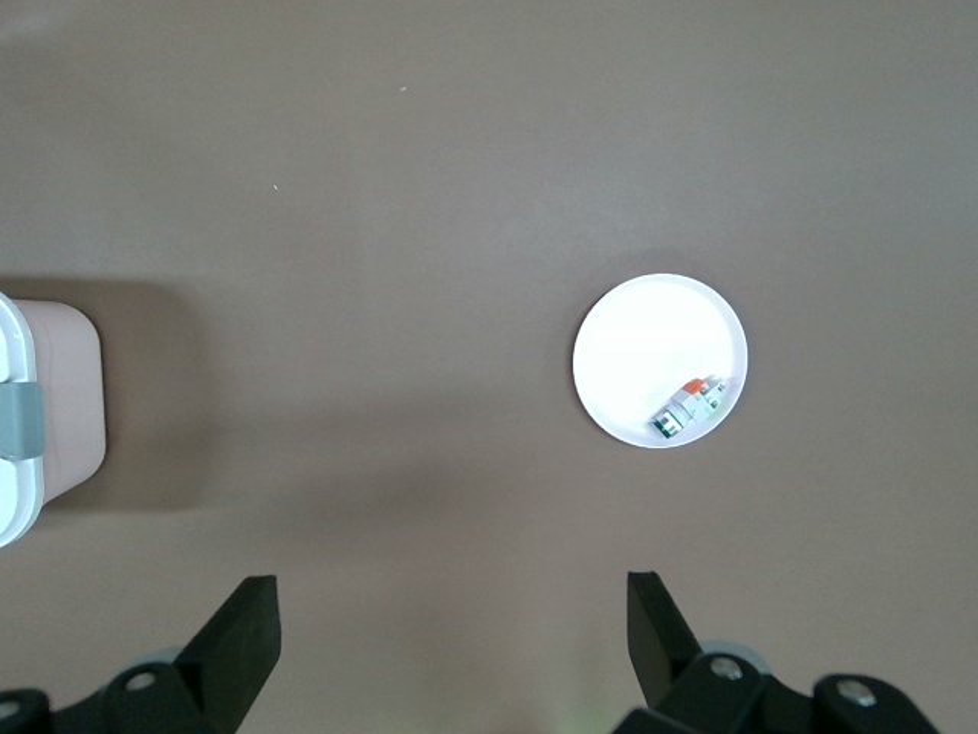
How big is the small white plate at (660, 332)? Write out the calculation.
Actual size ≈ 18.3 cm
Opposite edges: (660, 274), (660, 447)
Size in pixels = 447 - 274 = 173 px
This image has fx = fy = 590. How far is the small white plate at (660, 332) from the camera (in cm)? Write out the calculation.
Depth = focal length * actual size / size in pixels = 590 * 18.3 / 173 = 62.4 cm
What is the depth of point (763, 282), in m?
0.628
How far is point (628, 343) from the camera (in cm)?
62.9
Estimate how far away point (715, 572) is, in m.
0.666
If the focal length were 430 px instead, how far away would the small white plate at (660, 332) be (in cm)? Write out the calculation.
Depth = focal length * actual size / size in pixels = 430 * 18.3 / 173 = 45.5 cm
